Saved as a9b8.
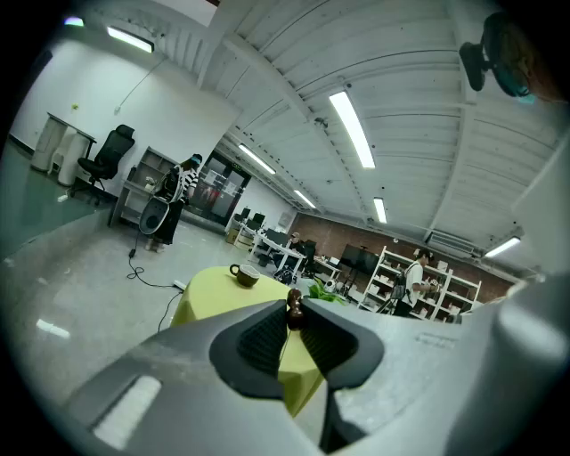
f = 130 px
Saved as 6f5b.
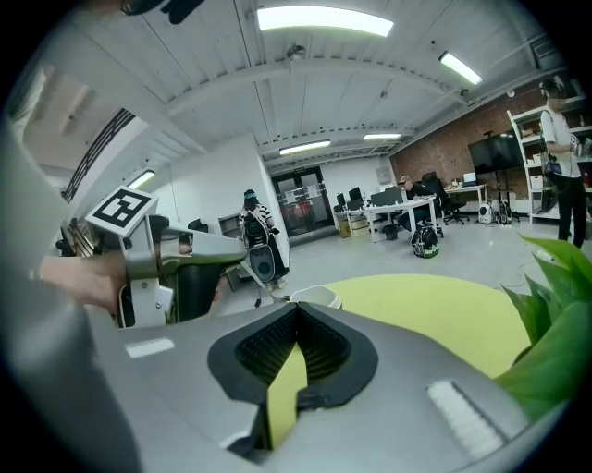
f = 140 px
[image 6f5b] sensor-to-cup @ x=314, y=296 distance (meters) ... 0.26
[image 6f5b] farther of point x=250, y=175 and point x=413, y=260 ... point x=250, y=175
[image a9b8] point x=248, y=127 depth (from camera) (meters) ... 2.58
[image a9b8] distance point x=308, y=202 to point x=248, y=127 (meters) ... 3.03
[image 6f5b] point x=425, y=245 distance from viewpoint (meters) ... 1.46
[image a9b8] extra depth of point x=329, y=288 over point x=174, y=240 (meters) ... 1.55
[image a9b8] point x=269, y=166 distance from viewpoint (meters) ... 3.25
